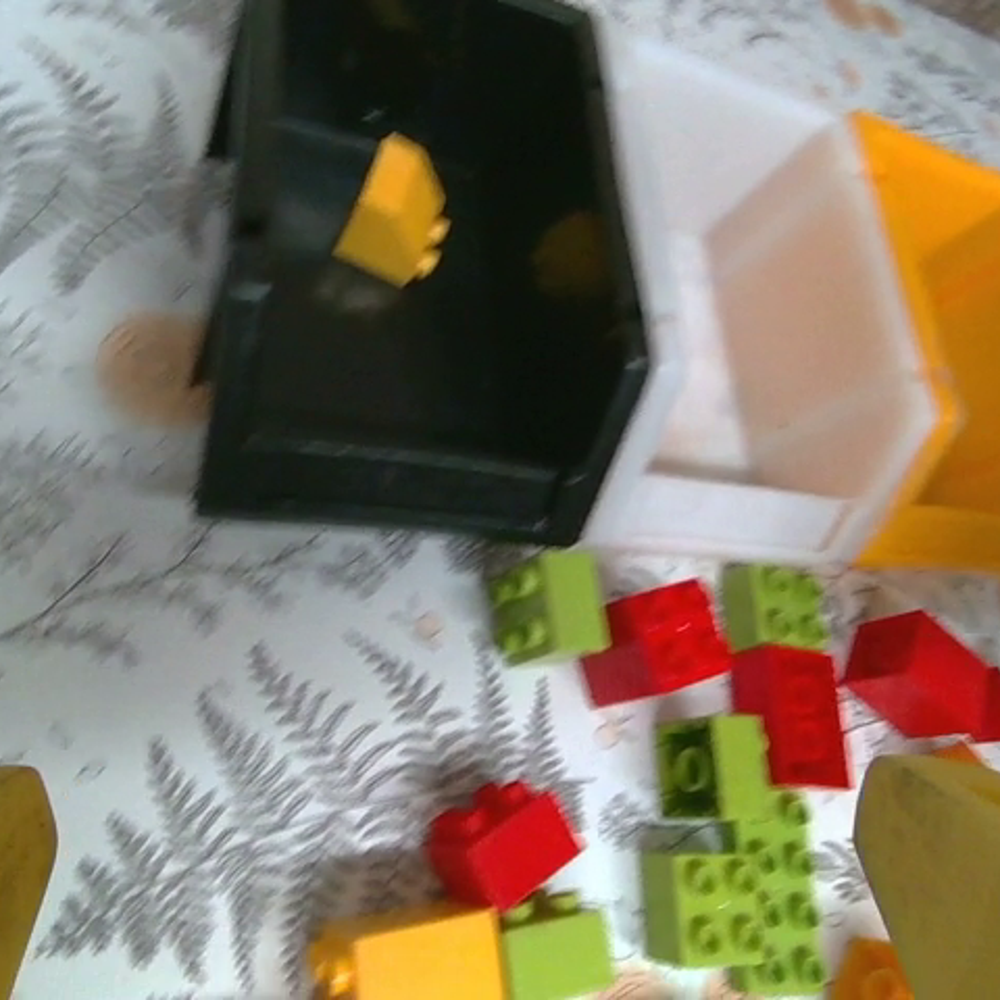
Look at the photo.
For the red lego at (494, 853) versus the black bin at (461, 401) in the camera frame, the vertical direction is down.
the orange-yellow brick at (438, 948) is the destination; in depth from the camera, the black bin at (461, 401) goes closer
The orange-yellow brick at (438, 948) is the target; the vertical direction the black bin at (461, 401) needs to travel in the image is down.
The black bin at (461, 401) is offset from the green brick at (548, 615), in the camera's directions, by 2.5 centimetres to the left, 7.1 centimetres up and 4.7 centimetres forward.
